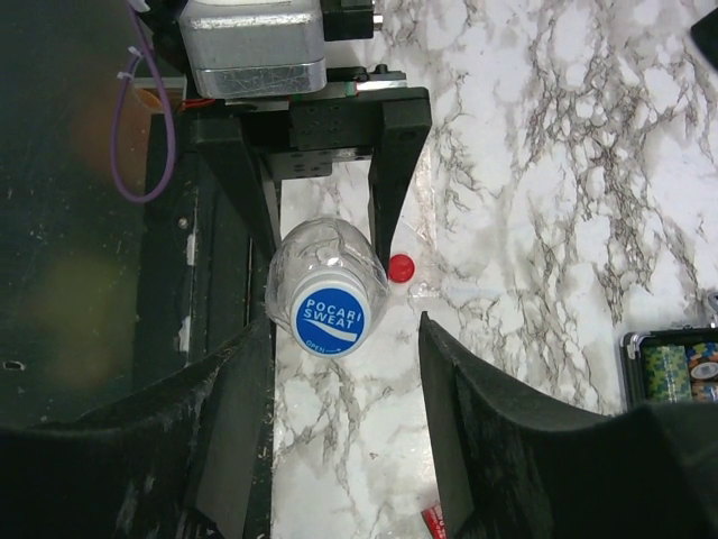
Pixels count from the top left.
pixel <627, 402> depth from viewpoint: 47.0 cm
pixel <17, 290> depth: 50.1 cm
more distant: pixel <338, 92> or pixel <633, 172>: Pixel <633, 172>
distance from pixel <598, 294> to pixel <315, 130>: 41.3 cm
